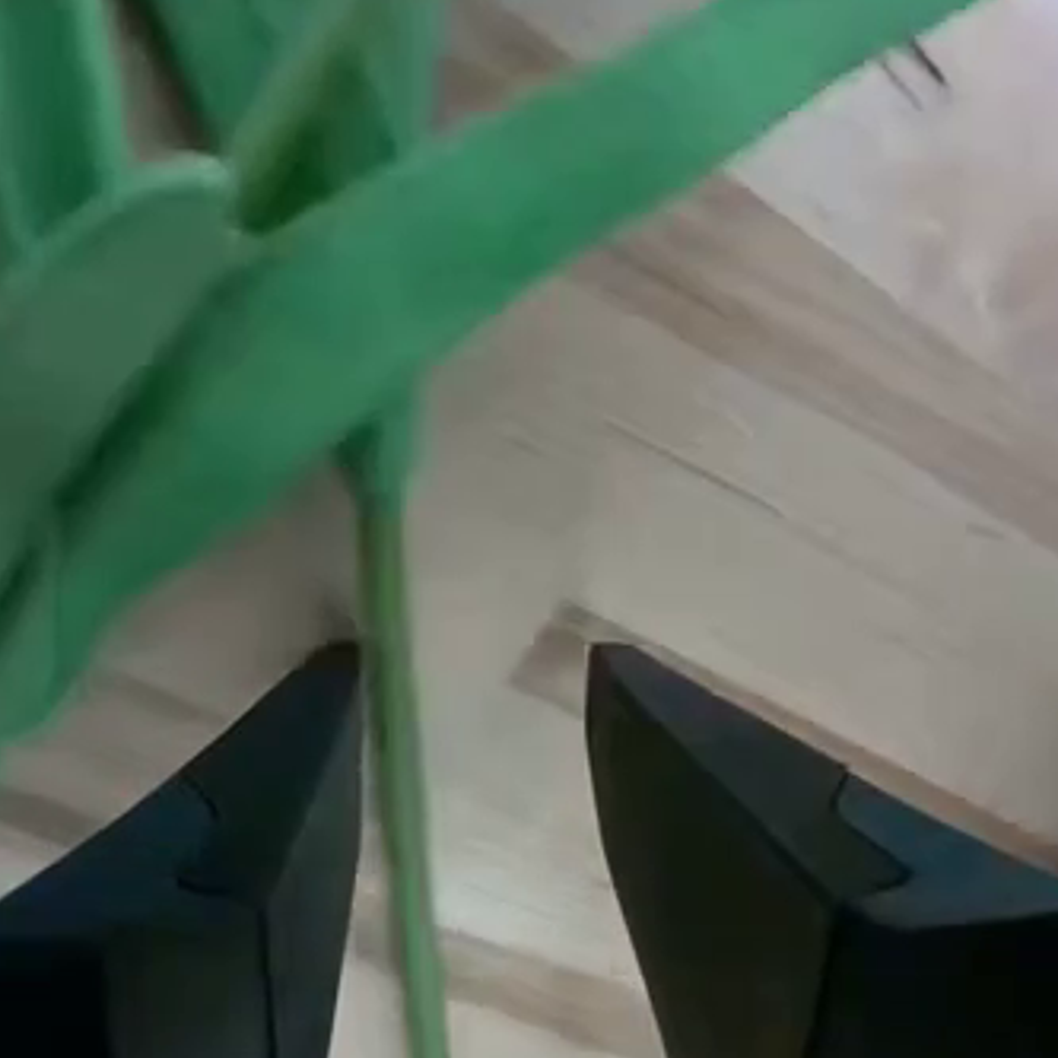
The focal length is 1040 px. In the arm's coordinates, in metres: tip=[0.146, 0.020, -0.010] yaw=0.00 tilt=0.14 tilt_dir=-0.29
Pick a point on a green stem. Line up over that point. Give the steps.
Green stem: at (382, 503)
Spot straight below the gripper: (484, 656)
Offset right in the picture ~ -0.012 m
Offset up in the picture ~ 0.020 m
Picture right, in the arm's axes = (cos(yaw), sin(yaw)) = (cos(0.00), sin(0.00)) = (1.000, 0.000)
Picture up, in the arm's axes = (-sin(yaw), cos(yaw)) = (0.000, 1.000)
Move = offset right * picture right + offset up * picture up = -0.012 * (1.000, 0.000) + 0.020 * (0.000, 1.000) = (-0.012, 0.020) m
Target = tip + move = (0.146, 0.020) + (-0.012, 0.020) = (0.134, 0.040) m
Distance to move = sqrt((-0.012)**2 + 0.020**2) = 0.023 m
Lined up to begin with (within 0.02 m)? 0.023 >= 0.02, so no
